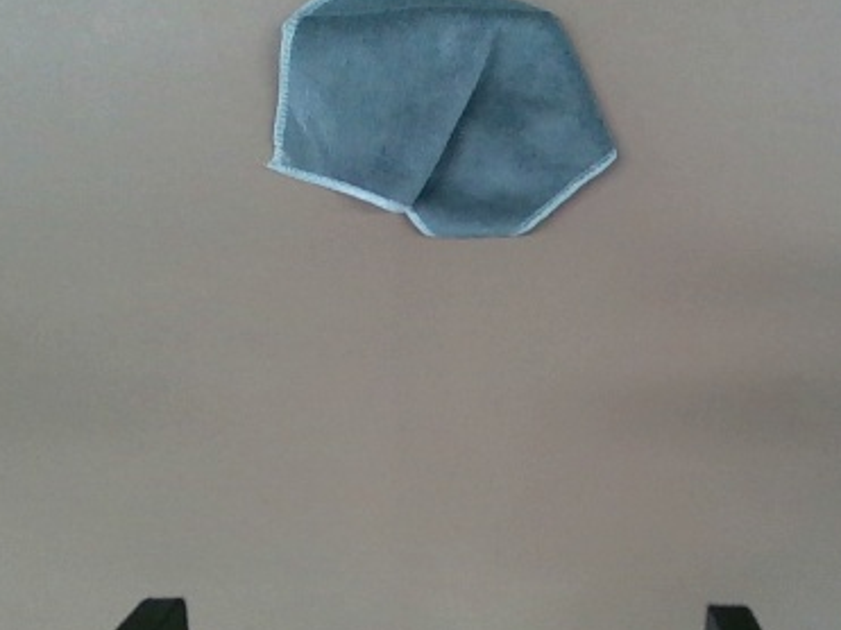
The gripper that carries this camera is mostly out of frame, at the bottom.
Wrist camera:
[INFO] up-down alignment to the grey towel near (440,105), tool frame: up: 13.7 centimeters
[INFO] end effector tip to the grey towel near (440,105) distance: 42.0 centimeters
